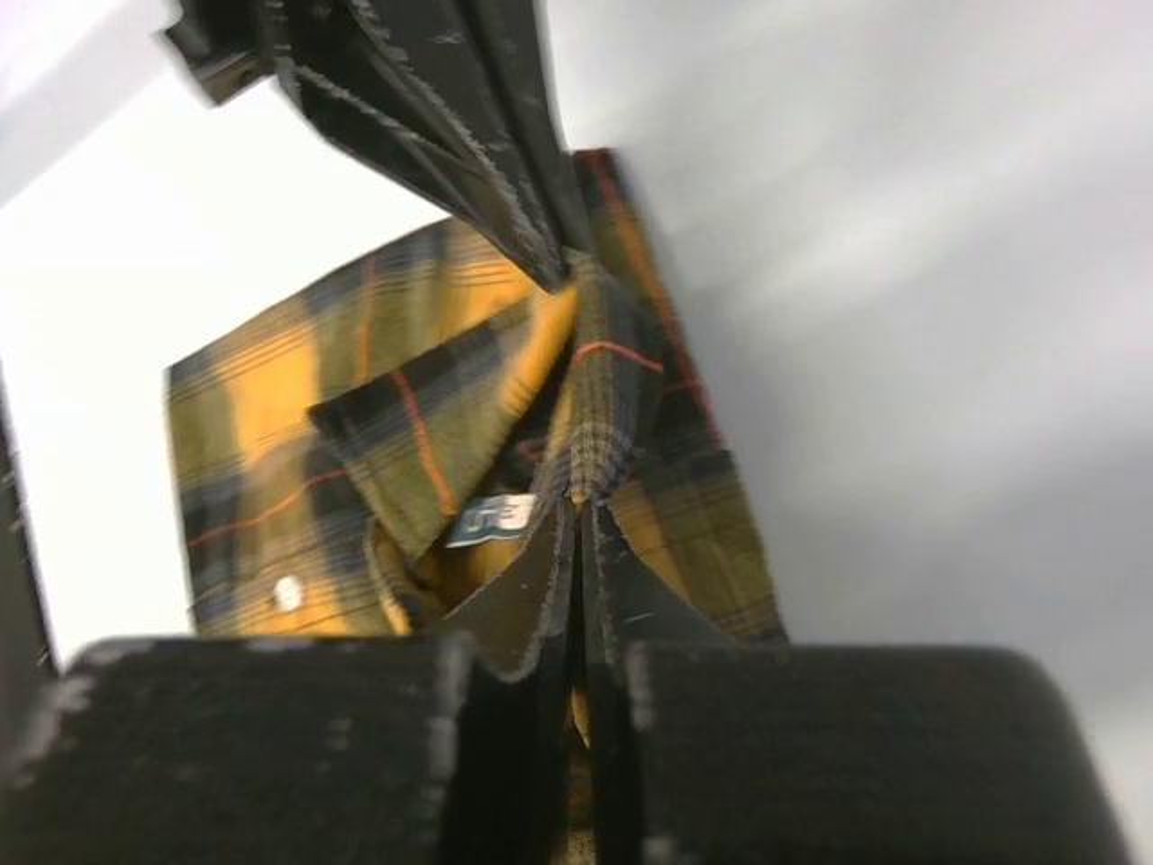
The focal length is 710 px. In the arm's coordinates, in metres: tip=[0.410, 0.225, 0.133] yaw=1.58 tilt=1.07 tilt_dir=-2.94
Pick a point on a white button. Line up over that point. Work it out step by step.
White button: at (290, 593)
Spot straight below the gripper: (673, 515)
Gap right in the image ≈ -0.146 m
Gap up in the image ≈ -0.028 m
Image right, in the arm's axes = (cos(yaw), sin(yaw)) = (cos(1.58), sin(1.58)) = (-0.009, 1.000)
Image up, in the arm's axes = (-sin(yaw), cos(yaw)) = (-1.000, -0.009)
Move = gap right × image right + gap up × image up = -0.146 × (-0.009, 1.000) + (-0.028) × (-1.000, -0.009) = (0.029, -0.146) m
New position = tip + move = (0.410, 0.225) + (0.029, -0.146) = (0.439, 0.079) m
Length of the move = √(0.029² + (-0.146)²) = 0.149 m
Lined up before moving (within 0.02 m)? 0.149 ≥ 0.02, so no
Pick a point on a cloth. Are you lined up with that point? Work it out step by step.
Cloth: at (422, 382)
Spot straight below the gripper: (673, 515)
Gap right in the image ≈ -0.081 m
Gap up in the image ≈ 0.046 m
Image right, in the arm's axes = (cos(yaw), sin(yaw)) = (cos(1.58), sin(1.58)) = (-0.009, 1.000)
Image up, in the arm's axes = (-sin(yaw), cos(yaw)) = (-1.000, -0.009)
Move = gap right × image right + gap up × image up = -0.081 × (-0.009, 1.000) + 0.046 × (-1.000, -0.009) = (-0.045, -0.081) m
New position = tip + move = (0.410, 0.225) + (-0.045, -0.081) = (0.365, 0.144) m
Length of the move = √((-0.045)² + (-0.081)²) = 0.093 m
Lined up (within 0.02 m)? 0.093 ≥ 0.02, so no
